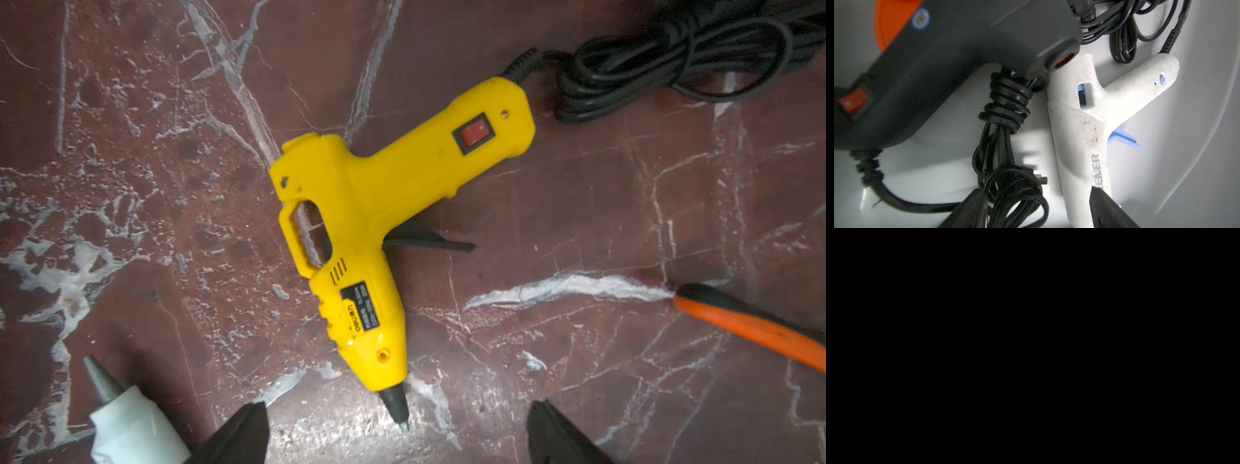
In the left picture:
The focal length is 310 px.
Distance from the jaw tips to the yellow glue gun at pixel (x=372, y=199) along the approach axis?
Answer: That'd be 6.4 centimeters.
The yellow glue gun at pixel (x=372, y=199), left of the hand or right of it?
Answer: Pretty sure it's left.
